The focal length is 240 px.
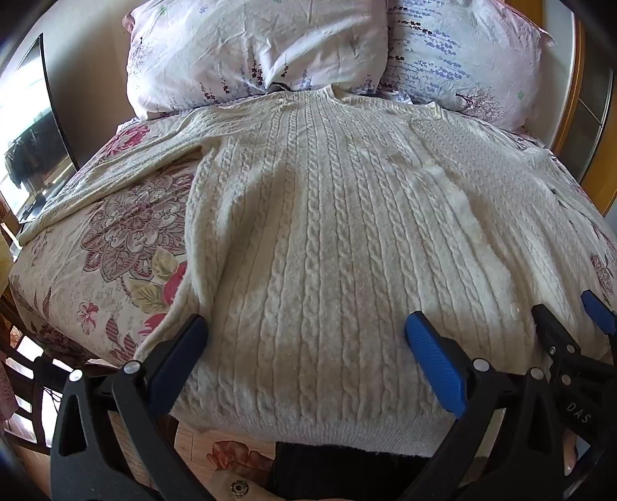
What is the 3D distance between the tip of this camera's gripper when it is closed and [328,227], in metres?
0.053

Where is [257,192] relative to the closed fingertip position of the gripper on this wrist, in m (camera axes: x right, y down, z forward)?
(-0.034, -0.076, 0.025)

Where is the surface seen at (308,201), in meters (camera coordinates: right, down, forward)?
(0.001, -0.034, 0.157)

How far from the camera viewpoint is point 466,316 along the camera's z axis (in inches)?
3.90

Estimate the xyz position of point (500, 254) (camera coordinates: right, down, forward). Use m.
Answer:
(0.133, 0.002, 0.123)

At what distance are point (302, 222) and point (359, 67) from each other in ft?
1.123

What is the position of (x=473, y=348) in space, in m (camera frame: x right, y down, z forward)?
(0.081, 0.047, 0.088)

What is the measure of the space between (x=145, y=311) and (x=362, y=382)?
4.89 inches

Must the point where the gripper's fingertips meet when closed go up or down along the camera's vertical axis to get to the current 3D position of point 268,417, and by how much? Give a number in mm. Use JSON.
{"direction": "down", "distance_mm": 38}

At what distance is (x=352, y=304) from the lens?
110mm

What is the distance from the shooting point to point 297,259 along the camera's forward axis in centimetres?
12.8

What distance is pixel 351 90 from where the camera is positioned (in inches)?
13.43

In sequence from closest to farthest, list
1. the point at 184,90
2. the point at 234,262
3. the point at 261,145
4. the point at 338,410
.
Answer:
the point at 338,410
the point at 234,262
the point at 261,145
the point at 184,90

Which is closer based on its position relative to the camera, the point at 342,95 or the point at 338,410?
the point at 338,410

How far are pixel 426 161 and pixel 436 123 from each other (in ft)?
0.540

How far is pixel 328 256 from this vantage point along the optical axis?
12.9 cm

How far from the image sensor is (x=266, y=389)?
87 millimetres

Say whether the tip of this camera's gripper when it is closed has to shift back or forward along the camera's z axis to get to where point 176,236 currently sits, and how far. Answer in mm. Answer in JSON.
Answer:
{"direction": "forward", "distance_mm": 20}

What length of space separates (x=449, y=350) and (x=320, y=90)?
40.3 cm

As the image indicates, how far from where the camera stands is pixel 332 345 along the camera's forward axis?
97mm

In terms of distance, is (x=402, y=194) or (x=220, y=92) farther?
(x=220, y=92)

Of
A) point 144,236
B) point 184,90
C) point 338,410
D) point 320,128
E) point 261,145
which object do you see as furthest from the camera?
point 184,90

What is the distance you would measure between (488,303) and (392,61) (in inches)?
17.91

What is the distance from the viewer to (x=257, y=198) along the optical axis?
15.4cm

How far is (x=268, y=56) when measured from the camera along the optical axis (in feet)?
0.932

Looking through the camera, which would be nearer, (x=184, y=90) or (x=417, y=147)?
(x=417, y=147)

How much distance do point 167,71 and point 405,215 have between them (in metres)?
0.455
